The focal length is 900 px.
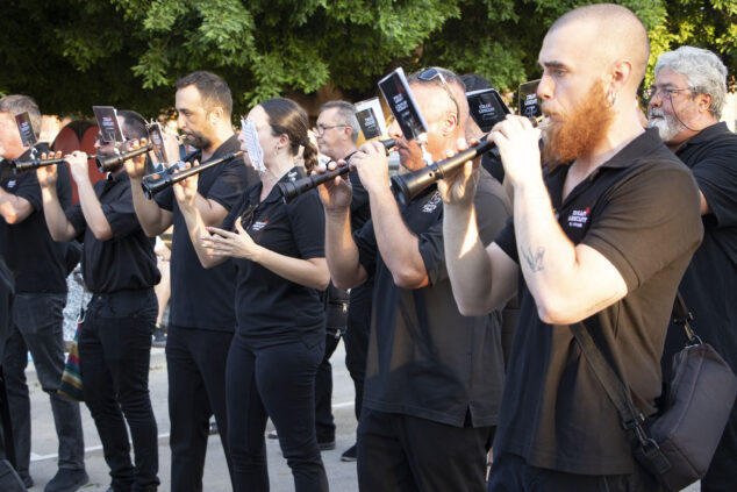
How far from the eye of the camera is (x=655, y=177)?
2.17 metres

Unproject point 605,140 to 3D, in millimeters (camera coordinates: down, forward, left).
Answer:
(-271, 2307, -607)

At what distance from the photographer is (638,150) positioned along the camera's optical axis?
226 centimetres

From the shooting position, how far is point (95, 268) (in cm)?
499

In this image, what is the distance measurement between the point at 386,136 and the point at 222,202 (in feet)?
4.84

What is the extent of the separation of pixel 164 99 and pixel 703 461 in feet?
37.4

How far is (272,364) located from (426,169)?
169cm

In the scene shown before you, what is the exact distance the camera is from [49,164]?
5449mm

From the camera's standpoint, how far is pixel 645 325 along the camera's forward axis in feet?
7.41

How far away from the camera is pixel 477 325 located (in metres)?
3.15

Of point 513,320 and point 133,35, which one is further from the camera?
point 133,35

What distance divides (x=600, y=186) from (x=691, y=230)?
242 millimetres

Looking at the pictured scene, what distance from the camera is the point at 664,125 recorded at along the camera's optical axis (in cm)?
382

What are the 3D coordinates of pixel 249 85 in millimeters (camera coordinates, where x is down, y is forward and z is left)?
(-2150, 12055, 1597)

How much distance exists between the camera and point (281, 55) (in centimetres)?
1071

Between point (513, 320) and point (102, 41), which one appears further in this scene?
point (102, 41)

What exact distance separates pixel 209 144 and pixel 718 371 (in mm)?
3205

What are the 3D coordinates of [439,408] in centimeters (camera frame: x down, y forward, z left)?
(55, 306, -24)

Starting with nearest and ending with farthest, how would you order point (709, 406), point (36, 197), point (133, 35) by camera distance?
point (709, 406) → point (36, 197) → point (133, 35)

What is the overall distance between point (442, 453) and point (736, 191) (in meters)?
1.56

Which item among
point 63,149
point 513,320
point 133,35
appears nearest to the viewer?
point 513,320

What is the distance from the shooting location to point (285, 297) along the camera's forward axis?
4.09 m

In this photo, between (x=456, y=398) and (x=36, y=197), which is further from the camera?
(x=36, y=197)
